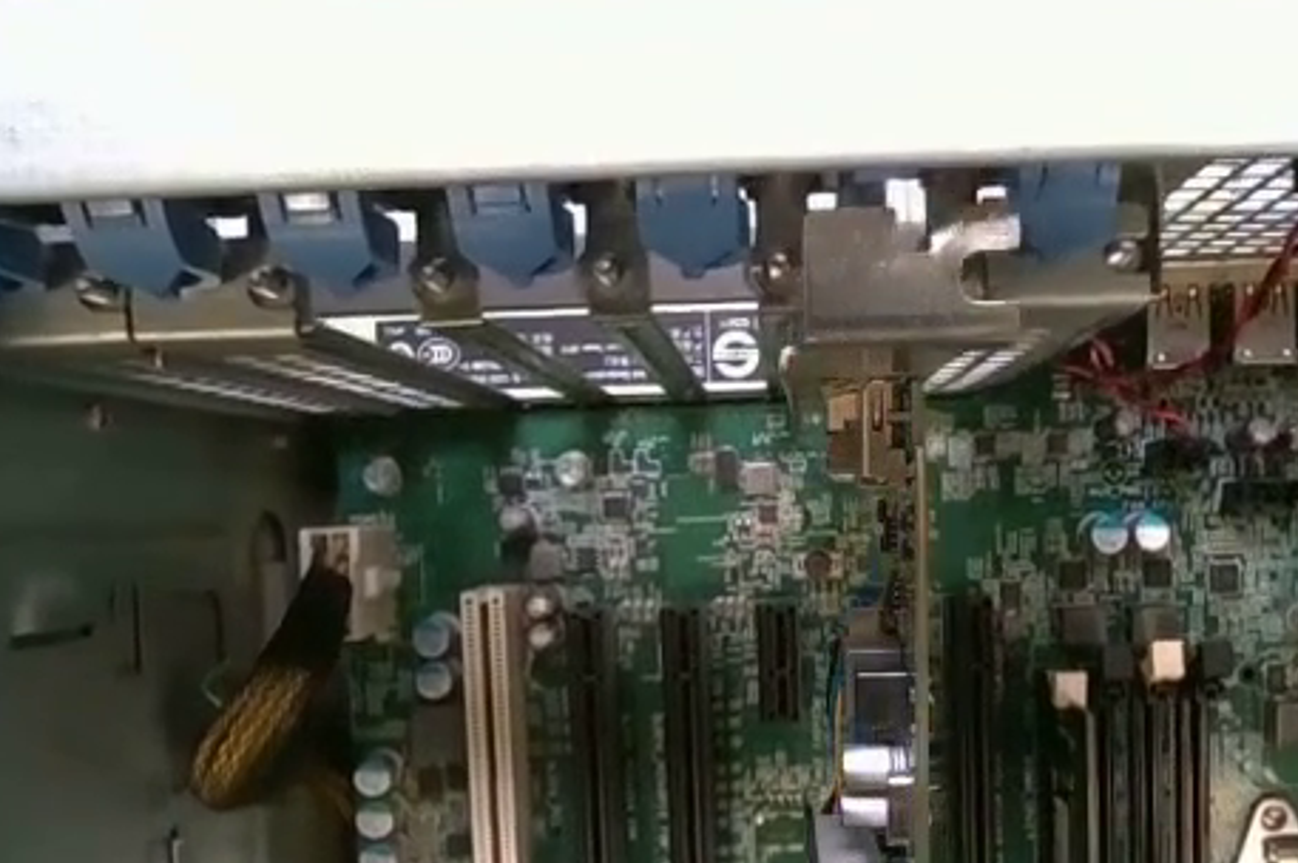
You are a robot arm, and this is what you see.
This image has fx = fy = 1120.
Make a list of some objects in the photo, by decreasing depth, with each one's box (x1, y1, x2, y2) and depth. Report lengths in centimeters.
black memory slot: [756, 605, 804, 724], 23.9 cm
blue plastic clip: [258, 193, 400, 295], 12.2 cm
blue plastic clip: [1008, 162, 1119, 261], 12.2 cm
blue plastic clip: [449, 185, 574, 287], 12.2 cm
blue plastic clip: [636, 176, 750, 278], 12.2 cm
blue plastic clip: [65, 199, 224, 298], 12.1 cm

